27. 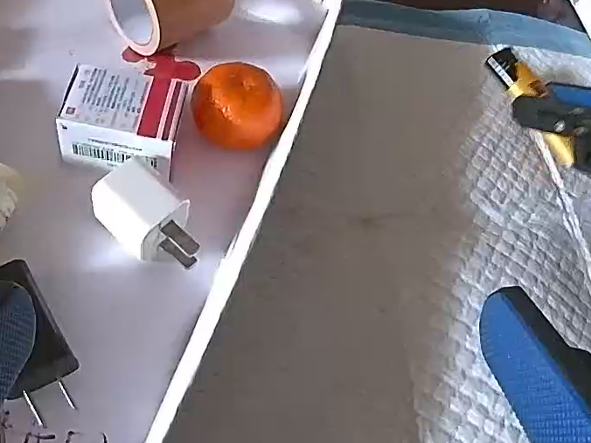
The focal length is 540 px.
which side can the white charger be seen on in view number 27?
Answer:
Left
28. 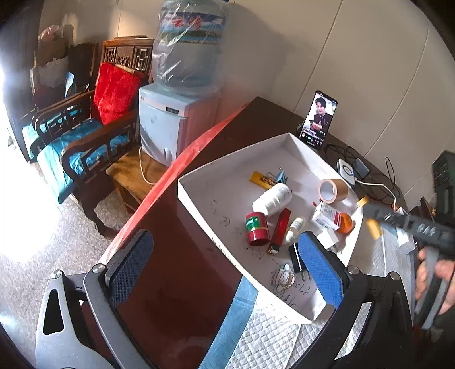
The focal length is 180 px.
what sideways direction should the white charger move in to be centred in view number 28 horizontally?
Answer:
Left
